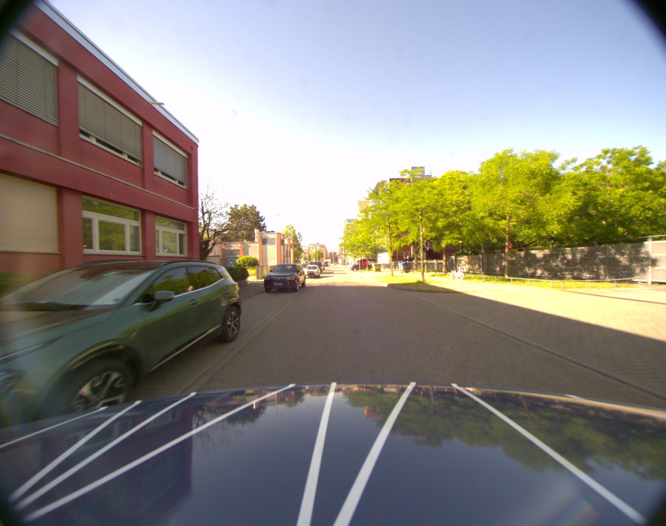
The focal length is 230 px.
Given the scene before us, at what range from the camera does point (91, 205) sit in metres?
7.92

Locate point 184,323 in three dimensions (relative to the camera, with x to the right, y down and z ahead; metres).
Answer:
(-2.09, 0.80, 3.26)

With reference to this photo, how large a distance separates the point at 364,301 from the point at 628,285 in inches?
505

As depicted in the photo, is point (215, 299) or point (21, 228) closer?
point (215, 299)

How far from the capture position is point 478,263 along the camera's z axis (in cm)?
2670

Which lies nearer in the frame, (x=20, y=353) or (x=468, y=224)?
(x=20, y=353)

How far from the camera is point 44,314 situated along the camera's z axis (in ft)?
7.98

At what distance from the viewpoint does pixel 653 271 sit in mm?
11962

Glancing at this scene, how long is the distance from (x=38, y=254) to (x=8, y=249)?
23.0 inches

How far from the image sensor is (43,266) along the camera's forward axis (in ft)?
21.4

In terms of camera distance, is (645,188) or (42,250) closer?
(42,250)

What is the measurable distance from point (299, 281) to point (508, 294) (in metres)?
10.2

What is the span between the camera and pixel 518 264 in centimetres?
2077

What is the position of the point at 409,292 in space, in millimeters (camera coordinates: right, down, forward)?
(4044, 1427, 12558)

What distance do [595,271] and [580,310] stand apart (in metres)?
11.7

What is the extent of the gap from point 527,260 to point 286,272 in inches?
786

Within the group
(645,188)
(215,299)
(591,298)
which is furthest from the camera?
(645,188)

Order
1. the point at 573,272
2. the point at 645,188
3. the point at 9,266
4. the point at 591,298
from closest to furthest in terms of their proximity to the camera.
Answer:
the point at 9,266 < the point at 591,298 < the point at 645,188 < the point at 573,272

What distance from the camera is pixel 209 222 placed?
49.4 ft

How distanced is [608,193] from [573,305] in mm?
11627

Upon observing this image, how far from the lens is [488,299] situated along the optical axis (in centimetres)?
954

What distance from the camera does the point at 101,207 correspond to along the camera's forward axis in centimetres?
825

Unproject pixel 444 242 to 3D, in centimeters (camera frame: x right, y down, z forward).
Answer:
(910, -192, 1933)
